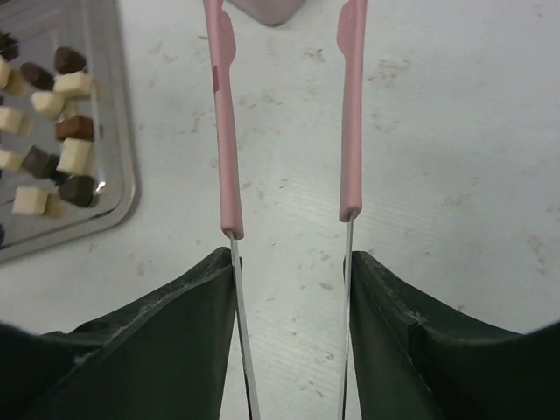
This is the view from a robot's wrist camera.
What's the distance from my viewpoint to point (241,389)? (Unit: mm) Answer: 309 mm
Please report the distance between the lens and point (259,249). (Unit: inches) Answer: 13 in
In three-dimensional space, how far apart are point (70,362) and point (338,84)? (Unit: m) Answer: 0.33 m
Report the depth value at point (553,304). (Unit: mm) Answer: 256 mm
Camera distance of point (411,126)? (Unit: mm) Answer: 310 mm
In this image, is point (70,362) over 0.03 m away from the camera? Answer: Yes
